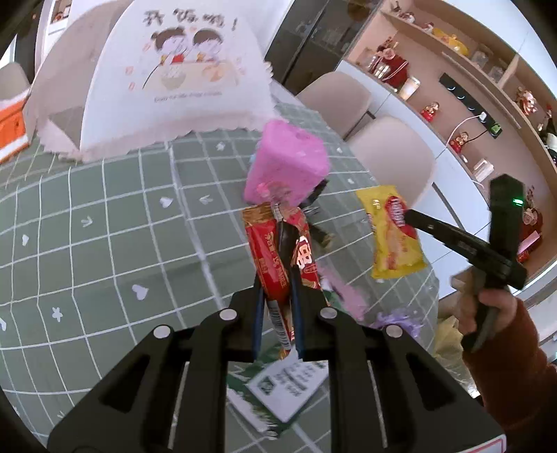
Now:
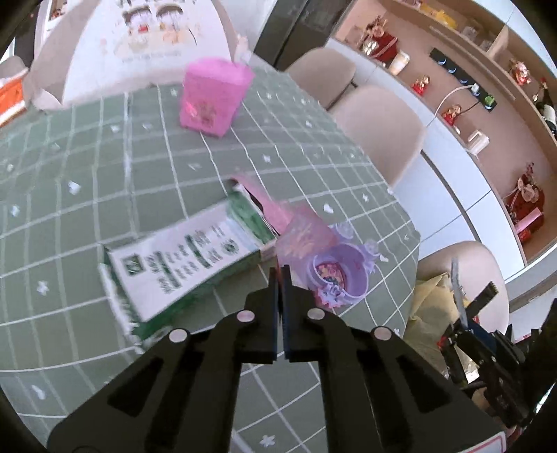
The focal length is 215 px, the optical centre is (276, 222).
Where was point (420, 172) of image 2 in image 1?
[429, 201]
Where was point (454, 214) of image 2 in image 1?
hidden
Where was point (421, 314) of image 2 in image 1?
[441, 351]
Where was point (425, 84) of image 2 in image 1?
[434, 111]
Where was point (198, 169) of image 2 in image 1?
hidden
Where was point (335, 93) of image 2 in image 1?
[351, 123]
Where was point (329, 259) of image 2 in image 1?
hidden
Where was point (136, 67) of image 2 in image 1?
[172, 109]
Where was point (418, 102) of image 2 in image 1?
[427, 131]
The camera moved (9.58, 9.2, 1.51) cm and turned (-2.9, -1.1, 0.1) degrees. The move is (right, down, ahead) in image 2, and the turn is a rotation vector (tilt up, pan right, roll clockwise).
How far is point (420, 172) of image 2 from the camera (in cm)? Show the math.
Match in image 1: (429, 201)
Lens distortion: too large to triangulate
Depth by eye: about 84.2 cm
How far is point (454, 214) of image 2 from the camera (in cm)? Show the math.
Match in image 1: hidden, so can't triangulate
Depth by eye: about 74.3 cm
